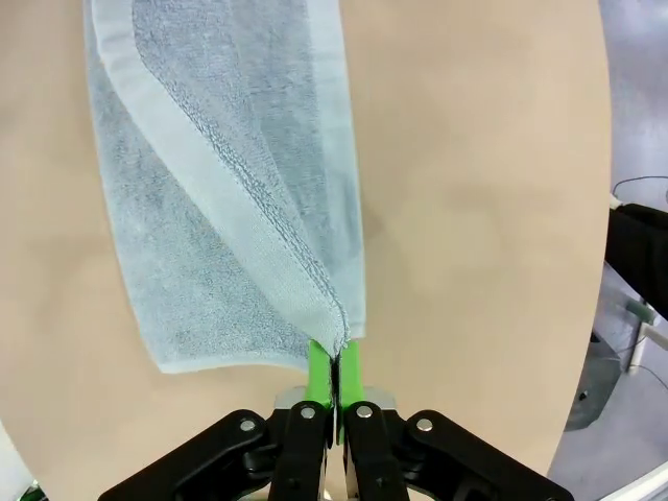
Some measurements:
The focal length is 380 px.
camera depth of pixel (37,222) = 215 millimetres
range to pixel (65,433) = 268 millimetres
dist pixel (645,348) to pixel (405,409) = 1881 millimetres
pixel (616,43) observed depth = 994 millimetres
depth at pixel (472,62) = 206 millimetres
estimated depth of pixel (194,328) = 228 millimetres
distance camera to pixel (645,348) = 1375 millimetres
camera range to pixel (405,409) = 273 millimetres
